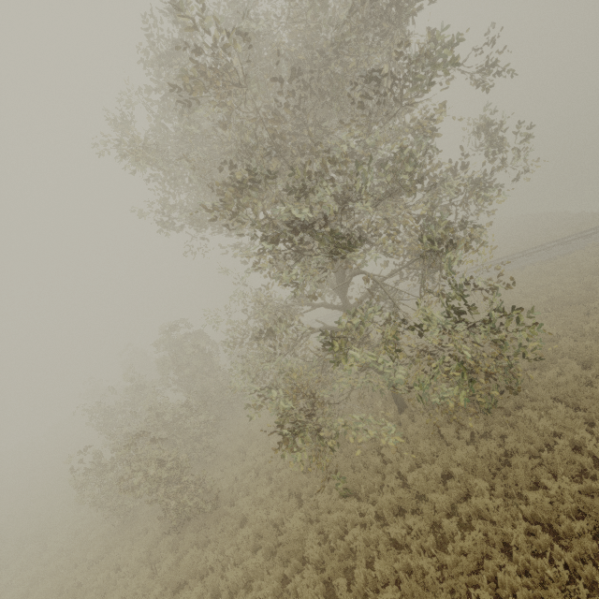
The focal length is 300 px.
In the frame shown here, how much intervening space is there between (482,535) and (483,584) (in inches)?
34.6

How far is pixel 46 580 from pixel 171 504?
24.3ft

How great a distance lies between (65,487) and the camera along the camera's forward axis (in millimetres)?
21719

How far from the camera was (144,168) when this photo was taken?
8.65m

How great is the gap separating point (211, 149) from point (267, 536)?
13.0m

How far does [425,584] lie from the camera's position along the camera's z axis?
6980 mm

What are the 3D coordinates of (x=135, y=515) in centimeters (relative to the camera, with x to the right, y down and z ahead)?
(-799, 1049, 1456)

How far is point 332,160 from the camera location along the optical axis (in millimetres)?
5613

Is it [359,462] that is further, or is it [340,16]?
[359,462]

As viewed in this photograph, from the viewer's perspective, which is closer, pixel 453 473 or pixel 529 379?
pixel 453 473

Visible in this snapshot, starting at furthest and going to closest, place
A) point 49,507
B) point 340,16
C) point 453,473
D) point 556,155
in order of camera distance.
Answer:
point 556,155 > point 49,507 > point 453,473 > point 340,16

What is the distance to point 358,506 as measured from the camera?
9.56 metres

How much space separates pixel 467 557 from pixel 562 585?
1.67 meters

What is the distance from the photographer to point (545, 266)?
21.4 metres

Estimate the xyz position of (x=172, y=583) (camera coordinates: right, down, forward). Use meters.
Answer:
(-4.12, 9.23, 9.73)

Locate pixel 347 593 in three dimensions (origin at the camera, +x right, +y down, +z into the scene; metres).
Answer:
(1.17, 7.16, 7.29)

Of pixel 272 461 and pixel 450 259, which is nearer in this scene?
pixel 450 259

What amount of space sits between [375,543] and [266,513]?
422 centimetres

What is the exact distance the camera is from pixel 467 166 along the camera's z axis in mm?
10508

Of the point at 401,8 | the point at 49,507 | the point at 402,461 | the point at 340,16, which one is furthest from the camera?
the point at 49,507

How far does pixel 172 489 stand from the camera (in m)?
10.7

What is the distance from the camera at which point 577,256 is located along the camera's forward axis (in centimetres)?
2014

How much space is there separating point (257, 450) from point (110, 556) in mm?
6897
